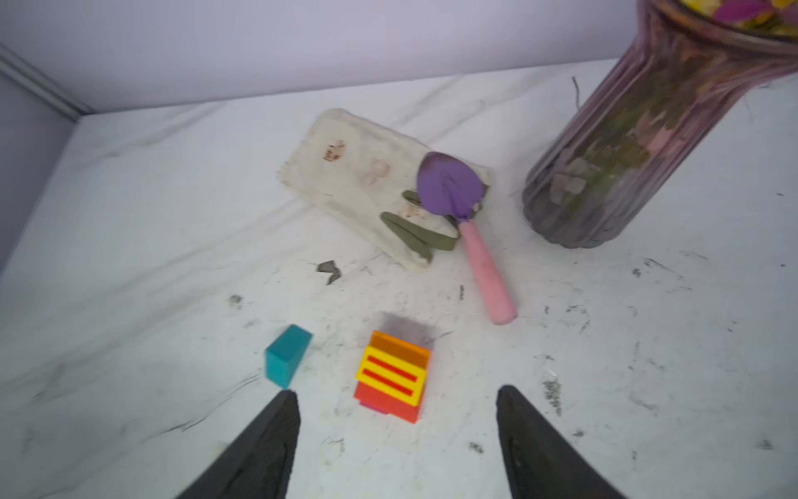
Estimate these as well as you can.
[request] Robot, how far are your fingertips from the teal block?
[reply] From the fingertips, the distance to the teal block comes to 23.2 cm.
[request] Robot, how far forward along the gripper's pointing direction is the pink handle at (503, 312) from your fingertips?
[reply] In the pointing direction, the distance still to close between the jaws and the pink handle is 14.5 cm.
[request] Sideways, where's the pink handle compared to the fingertips?
[reply] In the left-right direction, the pink handle is displaced from the claw by 10.5 cm to the right.
